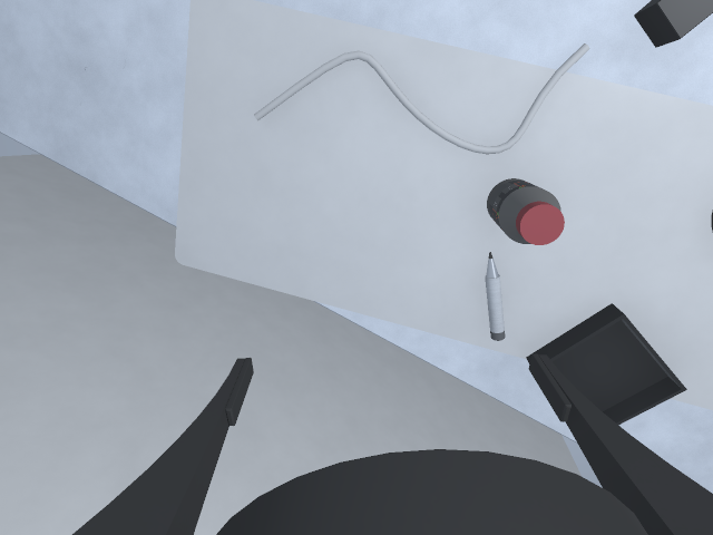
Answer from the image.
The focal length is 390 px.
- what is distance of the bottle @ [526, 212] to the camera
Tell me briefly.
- 28 centimeters from the camera.
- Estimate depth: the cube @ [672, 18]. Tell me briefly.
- Somewhere near 28 centimeters.
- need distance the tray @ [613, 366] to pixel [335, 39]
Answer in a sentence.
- That's roughly 42 centimeters.
